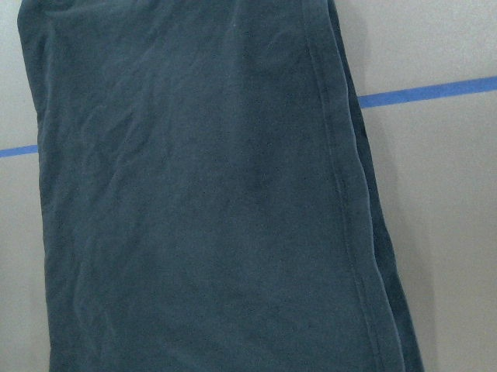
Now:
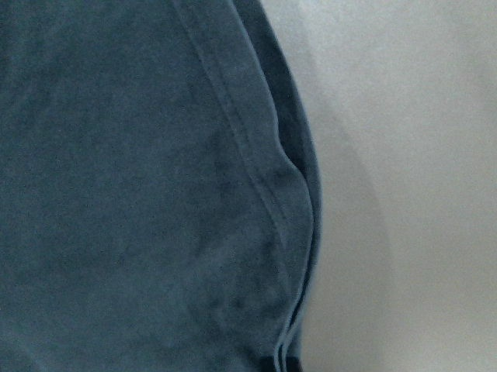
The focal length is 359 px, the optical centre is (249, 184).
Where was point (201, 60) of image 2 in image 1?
[366, 322]
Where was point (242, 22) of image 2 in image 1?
[395, 311]
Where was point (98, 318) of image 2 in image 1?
out of view
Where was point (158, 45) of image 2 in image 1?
[342, 303]
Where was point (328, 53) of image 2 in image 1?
[445, 344]
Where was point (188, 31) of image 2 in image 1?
[362, 302]
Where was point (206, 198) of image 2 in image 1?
out of view
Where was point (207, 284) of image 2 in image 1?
out of view
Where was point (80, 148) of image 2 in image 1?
[286, 339]
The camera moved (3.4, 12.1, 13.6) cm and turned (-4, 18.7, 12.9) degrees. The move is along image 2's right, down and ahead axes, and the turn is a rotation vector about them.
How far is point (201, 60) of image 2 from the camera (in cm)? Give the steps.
Same point in image 1: (366, 322)
Lens distortion: small
With the camera's turn undone = (366, 322) rotated by (4, -18.7, -12.9) degrees = (267, 272)
Parallax in y = 272 - 60 = 212 px
Pixels from centre = 272 - 184 = 88 px
Depth = (focal length * move down - pixels from centre * move ahead) / parallax = (359 * 12.1 - 88 * 13.6) / 212 = (4343.9 - 1196.8) / 212 = 3147.1 / 212 = 14.8 cm
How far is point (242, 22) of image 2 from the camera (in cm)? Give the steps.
Same point in image 1: (395, 311)
Lens distortion: small
With the camera's turn undone = (395, 311) rotated by (4, -18.7, -12.9) degrees = (289, 255)
Parallax in y = 255 - 22 = 233 px
Pixels from centre = 255 - 184 = 71 px
Depth = (focal length * move down - pixels from centre * move ahead) / parallax = (359 * 12.1 - 71 * 13.6) / 233 = (4343.9 - 965.6) / 233 = 3378.3 / 233 = 14.5 cm
